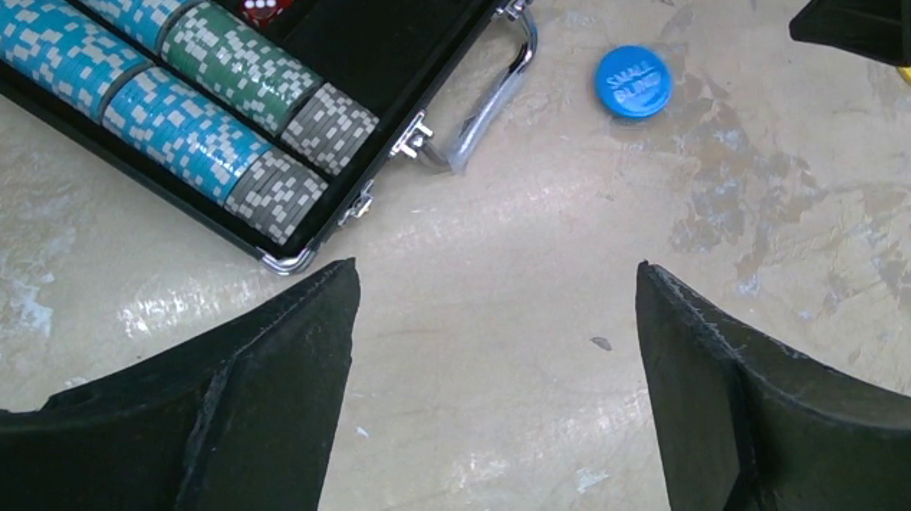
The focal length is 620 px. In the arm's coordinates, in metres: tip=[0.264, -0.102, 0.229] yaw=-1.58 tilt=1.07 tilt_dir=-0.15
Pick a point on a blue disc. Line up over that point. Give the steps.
Blue disc: pixel (632, 72)
Spot straight below the gripper: (415, 290)
Offset right in the image ≈ 0.131 m
Offset up in the image ≈ 0.139 m
Image right, in the arm's axes = (cos(yaw), sin(yaw)) = (cos(-1.58), sin(-1.58)) = (-0.009, -1.000)
Image up, in the arm's axes = (-sin(yaw), cos(yaw)) = (1.000, -0.009)
Move = offset right × image right + offset up × image up = 0.131 × (-0.009, -1.000) + 0.139 × (1.000, -0.009) = (0.138, -0.132) m
New position = tip + move = (0.264, -0.102) + (0.138, -0.132) = (0.402, -0.234) m
Length of the move = √(0.138² + (-0.132)²) = 0.191 m
Already lined up (within 0.02 m)? 0.191 ≥ 0.02, so no
